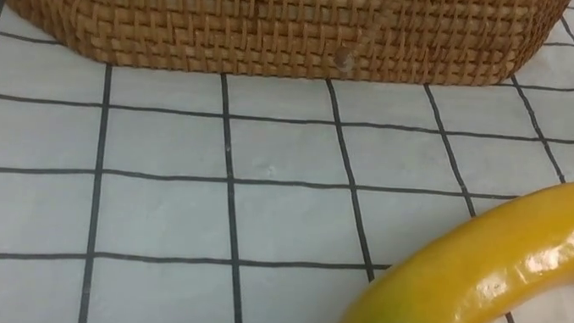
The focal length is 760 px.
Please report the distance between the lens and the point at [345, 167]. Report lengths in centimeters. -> Somewhere near 31.1 cm.
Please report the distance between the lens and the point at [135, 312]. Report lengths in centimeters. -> Depth: 24.2 cm.
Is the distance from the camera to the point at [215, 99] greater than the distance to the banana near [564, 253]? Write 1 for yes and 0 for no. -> 1
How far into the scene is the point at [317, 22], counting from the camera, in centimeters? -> Somewhere near 32.7 cm.
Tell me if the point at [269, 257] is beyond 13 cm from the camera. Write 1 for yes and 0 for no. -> 1
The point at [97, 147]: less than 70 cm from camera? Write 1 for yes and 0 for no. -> 1
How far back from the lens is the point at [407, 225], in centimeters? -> Approximately 29.3 cm.
